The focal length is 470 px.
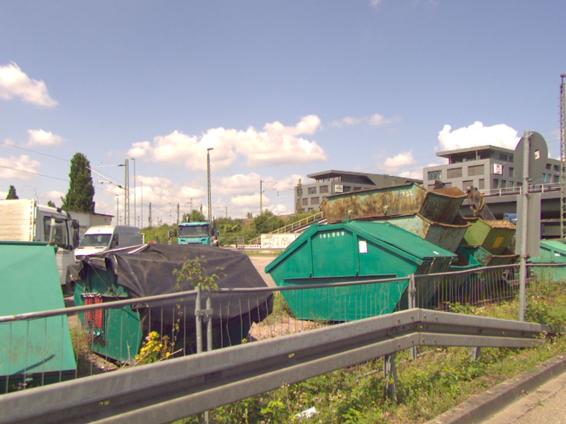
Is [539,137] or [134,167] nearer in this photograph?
[539,137]

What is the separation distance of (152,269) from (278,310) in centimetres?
544

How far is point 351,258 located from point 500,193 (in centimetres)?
6015

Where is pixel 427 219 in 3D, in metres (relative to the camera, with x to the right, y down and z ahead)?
(3.06, 0.17, 10.67)

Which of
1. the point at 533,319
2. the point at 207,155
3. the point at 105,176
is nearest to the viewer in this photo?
the point at 533,319

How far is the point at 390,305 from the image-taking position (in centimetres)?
871

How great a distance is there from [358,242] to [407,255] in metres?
0.94

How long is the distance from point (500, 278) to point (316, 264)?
7.75 m

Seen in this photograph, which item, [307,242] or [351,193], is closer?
[307,242]

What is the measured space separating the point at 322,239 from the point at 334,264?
542 mm

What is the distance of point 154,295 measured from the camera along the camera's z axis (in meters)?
5.08

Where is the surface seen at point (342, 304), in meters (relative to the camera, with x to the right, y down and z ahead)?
(1.13, 1.72, 9.27)

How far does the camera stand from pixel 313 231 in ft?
31.8

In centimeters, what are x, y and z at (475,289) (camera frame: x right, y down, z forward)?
(474, 187, 1247)

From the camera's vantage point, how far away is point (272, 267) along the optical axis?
10.3 meters

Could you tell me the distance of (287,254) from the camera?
10126mm

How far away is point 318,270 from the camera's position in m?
9.66

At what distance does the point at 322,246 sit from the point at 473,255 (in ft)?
13.8

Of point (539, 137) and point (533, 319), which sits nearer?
point (539, 137)

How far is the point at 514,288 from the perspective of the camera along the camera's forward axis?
1620 centimetres

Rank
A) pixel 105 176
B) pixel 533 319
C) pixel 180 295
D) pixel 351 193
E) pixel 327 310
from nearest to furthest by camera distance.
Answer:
pixel 180 295, pixel 533 319, pixel 327 310, pixel 351 193, pixel 105 176

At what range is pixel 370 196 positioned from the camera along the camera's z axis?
11.7 meters

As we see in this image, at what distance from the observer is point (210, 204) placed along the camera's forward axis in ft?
143
